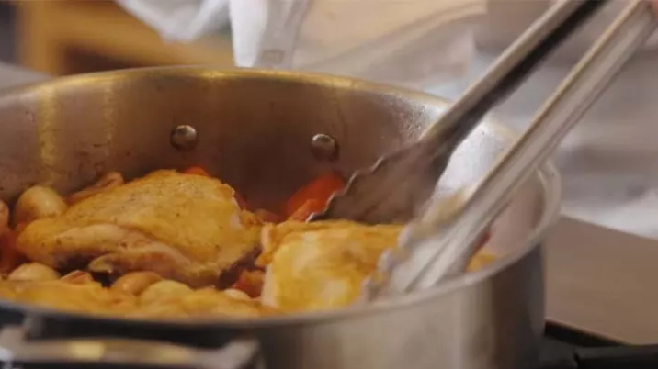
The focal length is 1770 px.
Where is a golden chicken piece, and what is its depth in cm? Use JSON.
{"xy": [149, 230], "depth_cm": 77.8}
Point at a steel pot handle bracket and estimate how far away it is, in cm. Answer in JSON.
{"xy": [130, 358], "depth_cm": 59.6}
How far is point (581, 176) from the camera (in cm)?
107.8
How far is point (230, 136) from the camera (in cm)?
86.4
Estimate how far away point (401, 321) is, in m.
0.629
